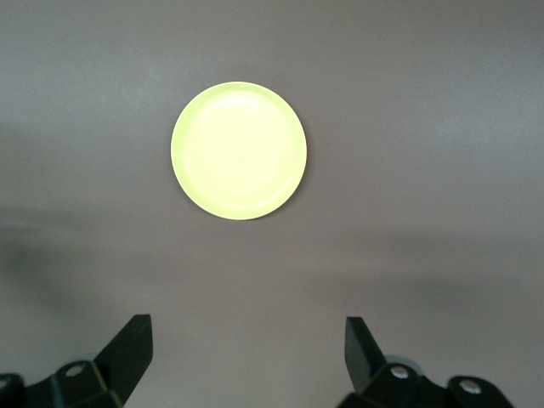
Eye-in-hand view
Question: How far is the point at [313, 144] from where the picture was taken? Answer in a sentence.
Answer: From the lens, the point at [313, 144] is about 45.3 centimetres away.

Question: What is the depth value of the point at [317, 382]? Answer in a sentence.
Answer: The camera is separated from the point at [317, 382] by 50.1 centimetres.

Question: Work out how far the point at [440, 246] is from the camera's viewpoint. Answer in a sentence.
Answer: The range from the camera to the point at [440, 246] is 46.3 centimetres.

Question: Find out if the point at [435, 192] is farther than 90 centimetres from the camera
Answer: No.

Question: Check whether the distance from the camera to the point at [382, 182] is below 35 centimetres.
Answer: No.

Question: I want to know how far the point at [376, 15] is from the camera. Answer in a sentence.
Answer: The range from the camera to the point at [376, 15] is 42.5 centimetres.

